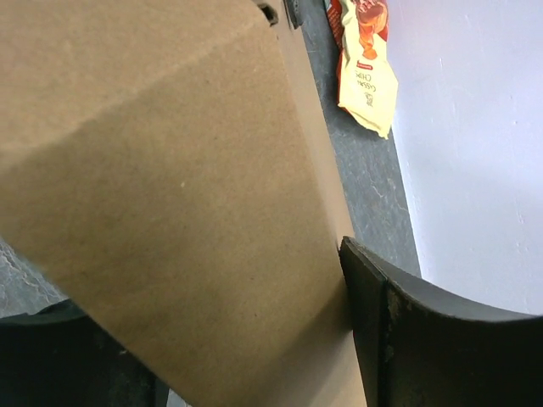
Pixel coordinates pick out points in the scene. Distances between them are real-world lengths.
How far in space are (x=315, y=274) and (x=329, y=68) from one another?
0.485 meters

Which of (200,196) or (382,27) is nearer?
(200,196)

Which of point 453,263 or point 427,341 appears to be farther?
point 453,263

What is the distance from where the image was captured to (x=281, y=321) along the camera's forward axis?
3.59 inches

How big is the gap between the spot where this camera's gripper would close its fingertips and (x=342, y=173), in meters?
0.391

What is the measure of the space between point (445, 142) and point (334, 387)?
631 millimetres

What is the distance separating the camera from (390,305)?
83 millimetres

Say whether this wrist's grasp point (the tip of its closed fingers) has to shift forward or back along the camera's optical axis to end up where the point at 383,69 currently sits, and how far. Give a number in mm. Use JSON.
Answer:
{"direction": "forward", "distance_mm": 432}

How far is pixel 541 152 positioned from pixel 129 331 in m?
0.694

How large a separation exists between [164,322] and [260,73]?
0.054 m

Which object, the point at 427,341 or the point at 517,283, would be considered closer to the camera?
the point at 427,341

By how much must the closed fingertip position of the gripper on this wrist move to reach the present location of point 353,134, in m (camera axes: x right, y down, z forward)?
(0.141, -0.134, 0.402)

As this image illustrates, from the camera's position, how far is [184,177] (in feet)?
0.200

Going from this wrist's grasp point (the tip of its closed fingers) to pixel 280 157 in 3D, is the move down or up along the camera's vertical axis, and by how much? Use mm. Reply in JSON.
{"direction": "up", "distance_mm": 29}

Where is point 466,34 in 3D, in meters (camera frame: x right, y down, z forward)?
(0.340, -0.294, 0.568)

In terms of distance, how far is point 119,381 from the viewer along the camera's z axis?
0.072m

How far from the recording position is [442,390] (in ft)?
0.209

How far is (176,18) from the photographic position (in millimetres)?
56

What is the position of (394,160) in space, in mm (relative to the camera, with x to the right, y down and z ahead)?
(250, -87, 662)

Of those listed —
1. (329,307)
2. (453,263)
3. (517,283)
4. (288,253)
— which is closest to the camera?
(288,253)

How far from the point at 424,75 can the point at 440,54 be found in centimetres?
4.2

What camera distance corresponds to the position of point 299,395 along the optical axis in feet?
0.353

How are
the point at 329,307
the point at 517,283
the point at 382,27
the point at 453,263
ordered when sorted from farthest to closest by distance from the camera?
1. the point at 453,263
2. the point at 517,283
3. the point at 382,27
4. the point at 329,307

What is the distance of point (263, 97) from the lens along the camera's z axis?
6.8cm

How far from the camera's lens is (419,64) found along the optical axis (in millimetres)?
627

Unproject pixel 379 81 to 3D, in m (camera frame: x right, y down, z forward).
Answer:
(0.190, -0.212, 0.571)

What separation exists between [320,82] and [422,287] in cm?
45.6
